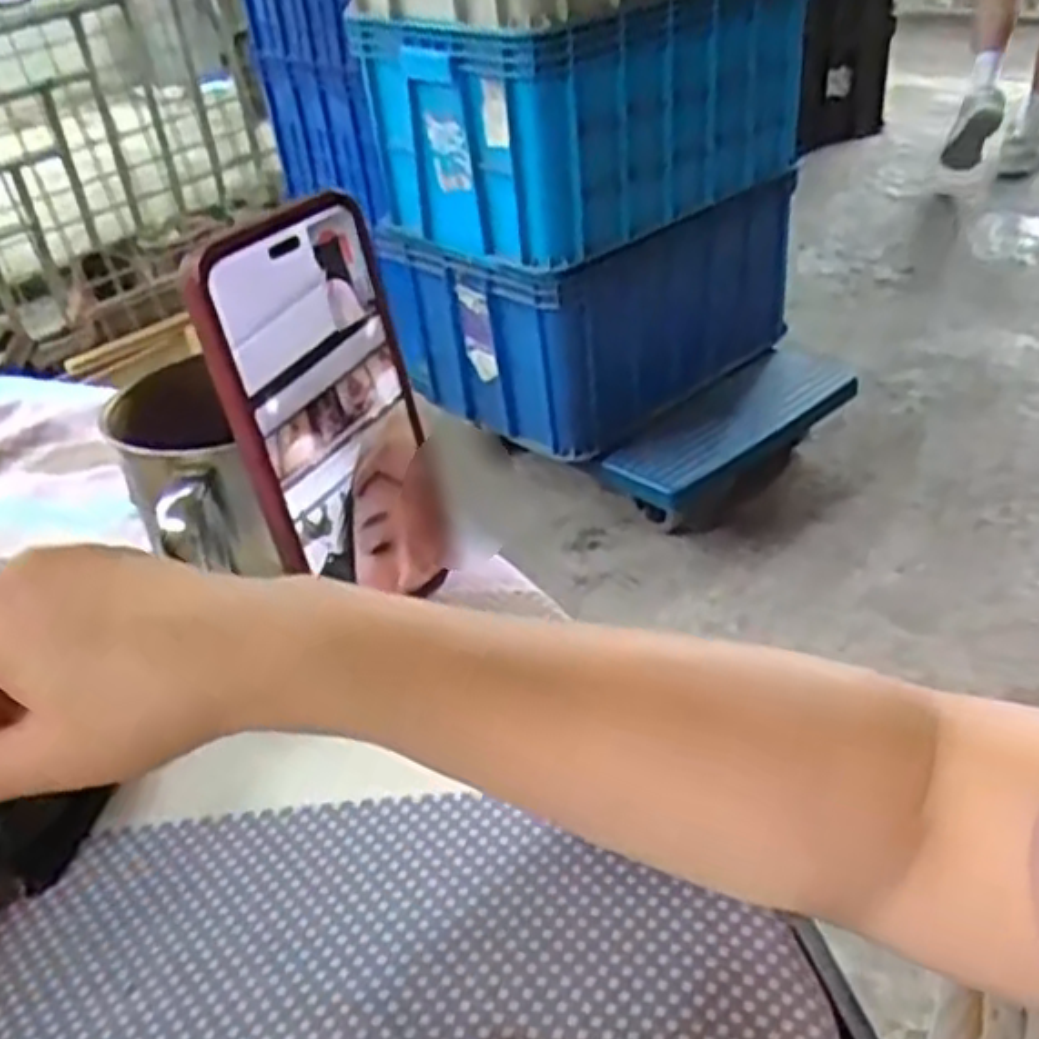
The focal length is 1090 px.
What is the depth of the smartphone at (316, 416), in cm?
39.6
